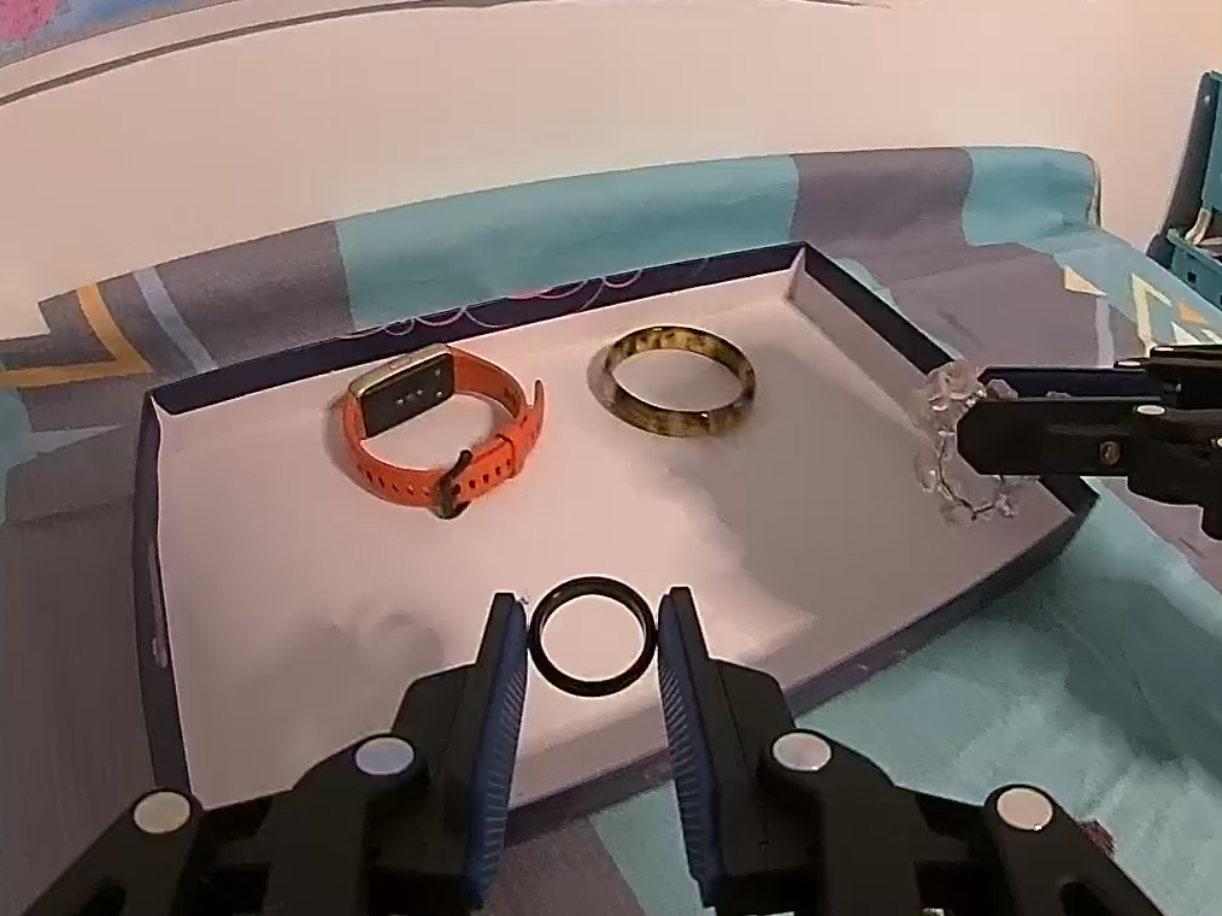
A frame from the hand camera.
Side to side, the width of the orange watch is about 7 centimeters.
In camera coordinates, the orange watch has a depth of 27 centimeters.
